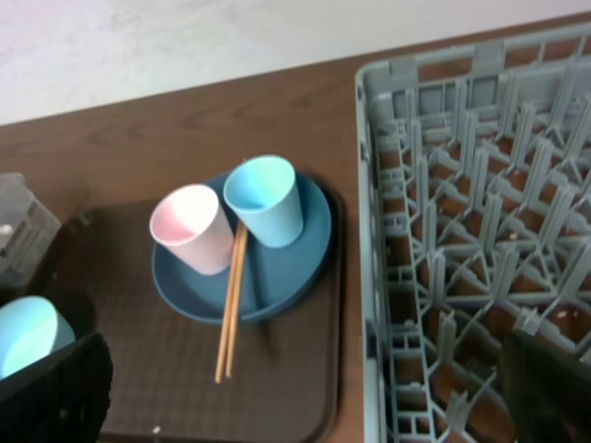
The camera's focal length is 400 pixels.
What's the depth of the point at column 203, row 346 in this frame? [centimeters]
roughly 41.2cm

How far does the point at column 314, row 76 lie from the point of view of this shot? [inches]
roughly 25.9in

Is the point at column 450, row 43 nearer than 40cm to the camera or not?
no

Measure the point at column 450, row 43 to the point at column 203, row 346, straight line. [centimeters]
roughly 56.7cm

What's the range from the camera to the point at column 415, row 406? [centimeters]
roughly 32.4cm

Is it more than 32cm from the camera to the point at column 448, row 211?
yes

